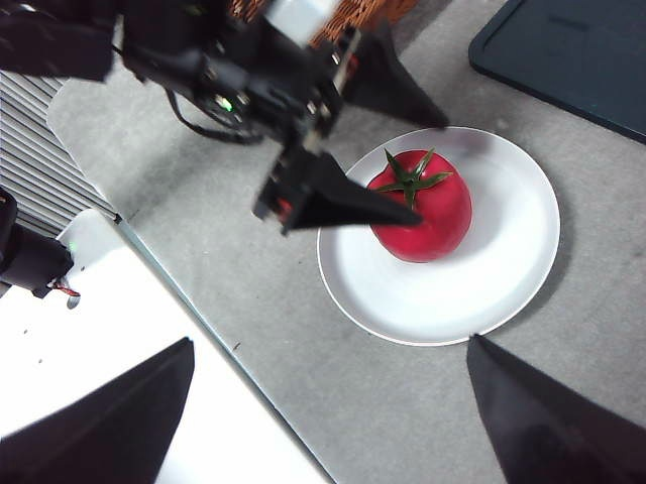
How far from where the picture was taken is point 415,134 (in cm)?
39.5

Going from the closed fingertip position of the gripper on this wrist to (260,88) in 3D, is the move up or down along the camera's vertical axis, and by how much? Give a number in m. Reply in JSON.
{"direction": "up", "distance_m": 0.114}

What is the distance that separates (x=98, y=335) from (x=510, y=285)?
397mm

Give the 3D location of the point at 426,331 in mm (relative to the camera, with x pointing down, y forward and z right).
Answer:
(67, 335, 70)

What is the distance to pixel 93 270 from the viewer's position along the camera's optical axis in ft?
1.67

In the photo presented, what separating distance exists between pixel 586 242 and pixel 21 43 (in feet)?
1.20

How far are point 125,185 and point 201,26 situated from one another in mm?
358

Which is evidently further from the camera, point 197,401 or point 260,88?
point 197,401

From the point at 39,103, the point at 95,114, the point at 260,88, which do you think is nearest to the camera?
the point at 260,88

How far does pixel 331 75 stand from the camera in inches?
10.25

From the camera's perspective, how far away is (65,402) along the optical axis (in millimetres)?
449

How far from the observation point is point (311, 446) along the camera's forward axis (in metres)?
0.34

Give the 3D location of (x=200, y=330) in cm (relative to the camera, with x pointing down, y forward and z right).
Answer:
(8.3, 42.2, -12.1)

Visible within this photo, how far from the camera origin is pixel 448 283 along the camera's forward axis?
0.35 meters

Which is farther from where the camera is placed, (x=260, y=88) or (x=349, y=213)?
(x=349, y=213)

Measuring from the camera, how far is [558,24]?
39.8cm

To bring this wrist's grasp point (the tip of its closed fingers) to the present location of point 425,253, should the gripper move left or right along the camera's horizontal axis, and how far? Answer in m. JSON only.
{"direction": "right", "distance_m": 0.066}

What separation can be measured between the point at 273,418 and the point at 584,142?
0.32 m

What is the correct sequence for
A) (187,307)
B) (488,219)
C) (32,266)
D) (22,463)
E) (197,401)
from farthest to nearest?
(32,266) > (187,307) > (197,401) > (488,219) > (22,463)

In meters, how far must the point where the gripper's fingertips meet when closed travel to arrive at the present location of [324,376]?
0.25

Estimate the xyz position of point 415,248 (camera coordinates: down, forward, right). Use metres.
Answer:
(0.006, 0.318, 0.059)

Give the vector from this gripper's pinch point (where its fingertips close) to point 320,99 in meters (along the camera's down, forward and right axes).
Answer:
(-0.109, 0.132, -0.007)

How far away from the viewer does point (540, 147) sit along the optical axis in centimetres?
36.4

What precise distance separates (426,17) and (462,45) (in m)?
0.06

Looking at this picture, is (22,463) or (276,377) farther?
(276,377)

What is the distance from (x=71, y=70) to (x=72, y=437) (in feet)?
0.79

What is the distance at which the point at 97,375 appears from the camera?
1.467ft
